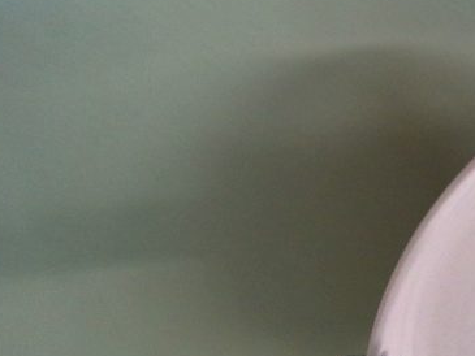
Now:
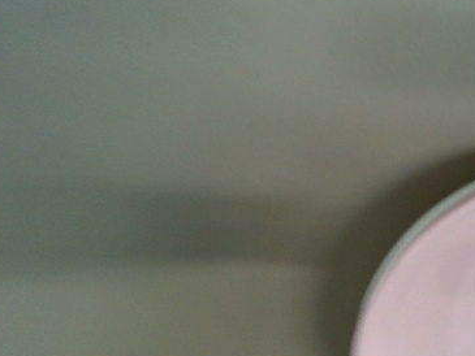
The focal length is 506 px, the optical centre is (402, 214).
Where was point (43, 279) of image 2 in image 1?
[328, 295]
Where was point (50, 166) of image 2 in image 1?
[340, 207]
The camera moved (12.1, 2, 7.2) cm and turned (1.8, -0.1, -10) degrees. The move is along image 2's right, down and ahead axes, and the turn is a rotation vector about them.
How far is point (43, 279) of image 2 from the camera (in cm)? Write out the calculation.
Same point in image 1: (328, 295)
Lens distortion: small
Corrected for the turn = (328, 295) rotated by (-1.8, 0.1, 10) degrees = (314, 297)
Parallax in x = 314 - 43 = 271 px
Pixels from centre = 314 - 402 = -88 px
Depth = (focal length * move right - pixels from centre * move ahead) / parallax = (506 * 12.1 - (-88) * 7.2) / 271 = (6122.6 - (-633.6)) / 271 = 6756.2 / 271 = 24.9 cm
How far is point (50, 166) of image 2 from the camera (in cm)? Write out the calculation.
Same point in image 1: (340, 207)
Lens distortion: small
Corrected for the turn = (340, 207) rotated by (-1.8, 0.1, 10) degrees = (342, 212)
Parallax in x = 342 - 50 = 292 px
Pixels from centre = 342 - 402 = -60 px
Depth = (focal length * move right - pixels from centre * move ahead) / parallax = (506 * 12.1 - (-60) * 7.2) / 292 = (6122.6 - (-432)) / 292 = 6554.6 / 292 = 22.4 cm
